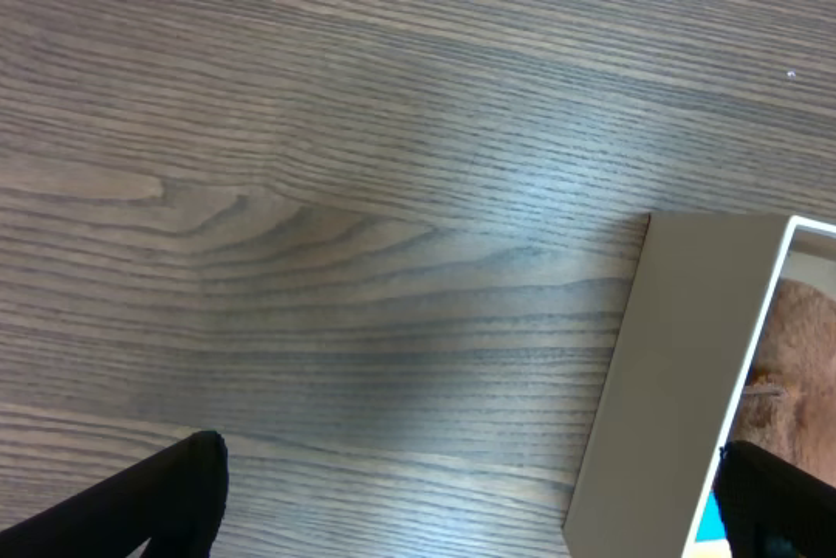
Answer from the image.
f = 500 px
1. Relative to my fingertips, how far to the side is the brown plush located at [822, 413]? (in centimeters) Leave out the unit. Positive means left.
-11.8
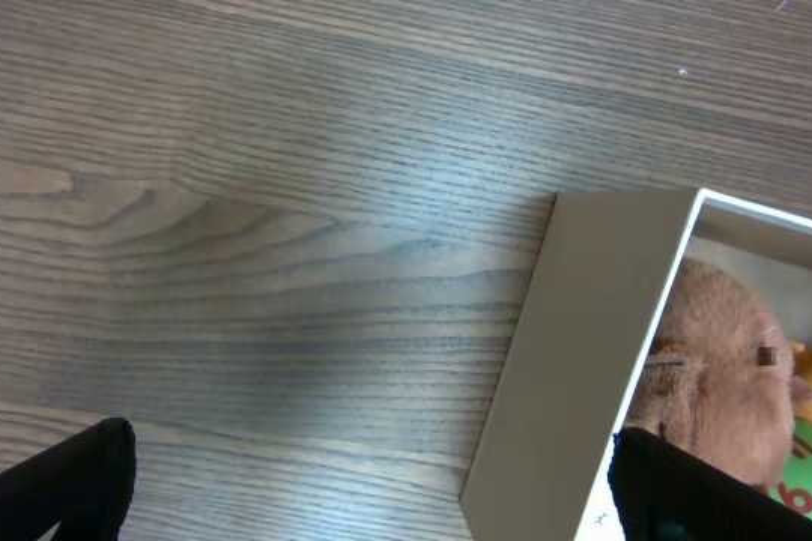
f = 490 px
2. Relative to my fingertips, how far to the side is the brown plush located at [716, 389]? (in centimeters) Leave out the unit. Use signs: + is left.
-12.0
